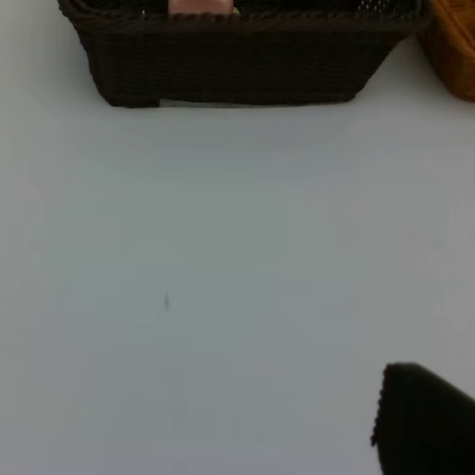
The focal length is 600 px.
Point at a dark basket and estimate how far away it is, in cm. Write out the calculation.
Position in the image: (292, 51)
Edges: (87, 52), (388, 52)
Apparent size = 388 - 87 = 301 px
True size ≈ 24.5 cm
Depth = focal length × true size / apparent size = 600 × 24.5 / 301 = 48.8 cm
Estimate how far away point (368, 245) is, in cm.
47.0
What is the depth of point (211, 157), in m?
0.508
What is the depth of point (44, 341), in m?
0.399
